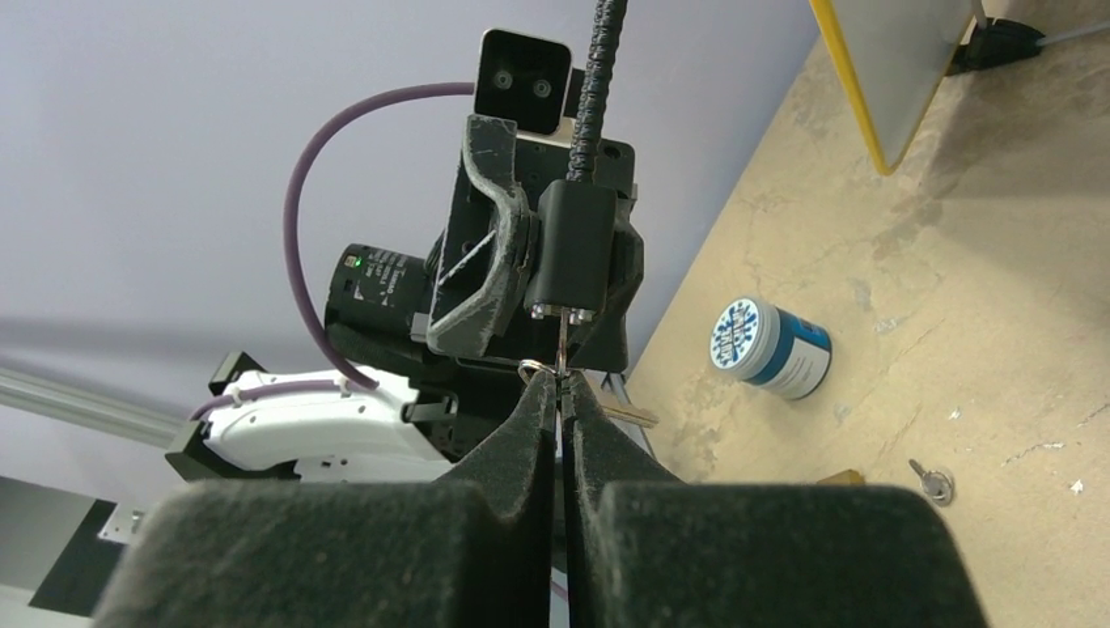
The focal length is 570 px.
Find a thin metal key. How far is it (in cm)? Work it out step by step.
Pixel: (937, 484)
Edges: (911, 459), (952, 500)
Size in the image = sqrt((952 - 911)**2 + (500 - 459)**2) = 58 px
Physical size ~ 3.2 cm
Distance = focal length * physical size / size in the image = 570 * 3.2 / 58 = 31.4 cm
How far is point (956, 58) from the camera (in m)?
0.41
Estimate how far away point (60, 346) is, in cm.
70.3
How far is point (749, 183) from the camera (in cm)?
64.8
